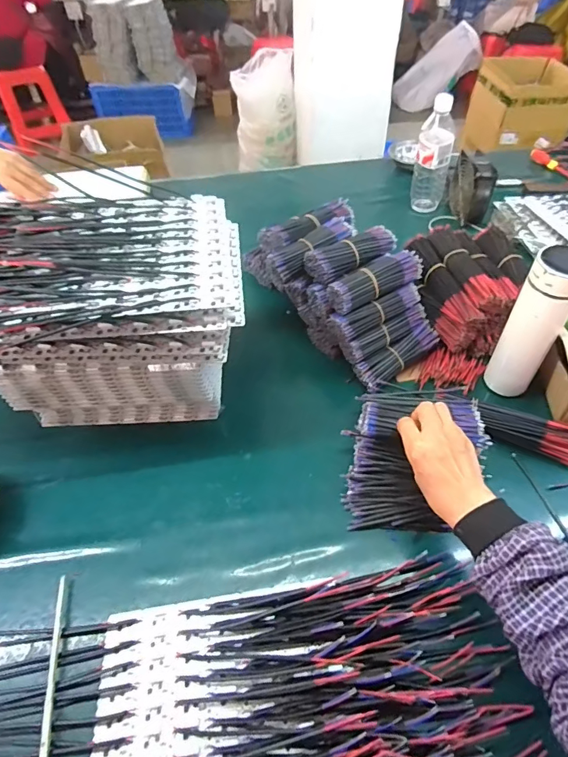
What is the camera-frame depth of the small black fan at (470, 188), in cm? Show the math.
Opposite edges: (482, 155), (460, 225)
Actual span across the view ≈ 15.7 cm
Span in pixels = √((482 − 460)² + (225 − 155)²) = 73 px
Focal length ≈ 430 px
Depth = focal length × actual span ÷ span in pixels = 430 × 15.7 ÷ 73 = 92.5 cm
